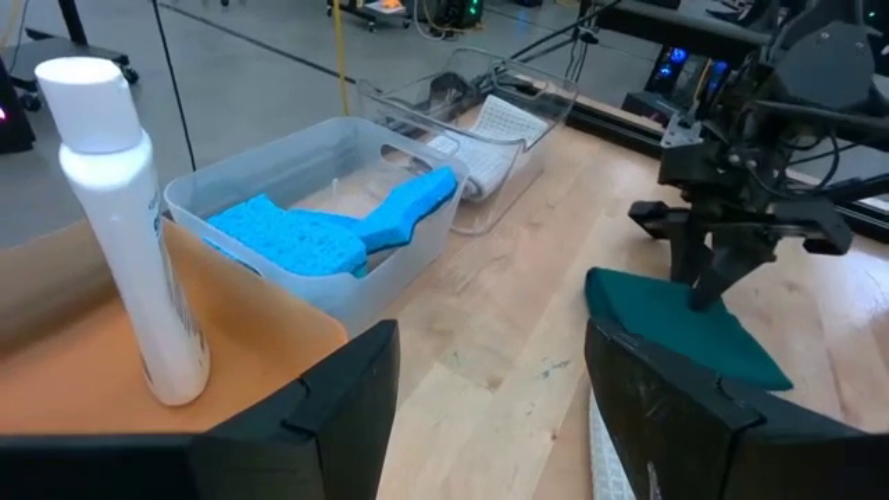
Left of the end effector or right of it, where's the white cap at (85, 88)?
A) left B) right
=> A
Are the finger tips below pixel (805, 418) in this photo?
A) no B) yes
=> A
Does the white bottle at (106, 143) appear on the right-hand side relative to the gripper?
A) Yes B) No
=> B
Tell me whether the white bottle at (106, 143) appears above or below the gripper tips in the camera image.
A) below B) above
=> B
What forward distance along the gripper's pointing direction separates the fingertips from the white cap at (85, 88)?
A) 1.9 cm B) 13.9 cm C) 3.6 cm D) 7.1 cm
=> D
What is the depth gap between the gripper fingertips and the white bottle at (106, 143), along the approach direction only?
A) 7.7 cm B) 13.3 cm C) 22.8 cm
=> A
